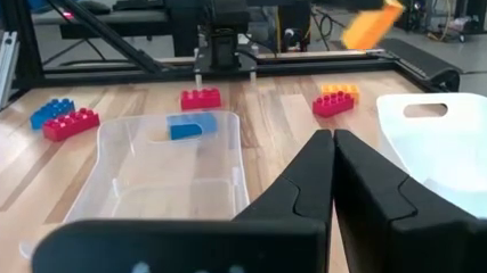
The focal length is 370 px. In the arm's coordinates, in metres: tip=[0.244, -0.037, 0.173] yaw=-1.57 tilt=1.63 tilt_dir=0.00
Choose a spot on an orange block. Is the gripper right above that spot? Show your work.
Orange block: at (373, 23)
Where the gripper would land: below the image
Error right in the image: about 0.071 m
Error up in the image: about 0.299 m
Image right, in the arm's axes = (cos(yaw), sin(yaw)) = (cos(-1.57), sin(-1.57)) = (0.001, -1.000)
Image up, in the arm's axes = (-sin(yaw), cos(yaw)) = (1.000, 0.001)
Move = error right * image right + error up * image up = 0.071 * (0.001, -1.000) + 0.299 * (1.000, 0.001) = (0.299, -0.071) m
New position = tip + move = (0.244, -0.037) + (0.299, -0.071) = (0.543, -0.108) m
Length of the move = sqrt(0.299^2 + (-0.071)^2) = 0.307 m
Lined up (within 0.02 m)? 0.307 >= 0.02, so no
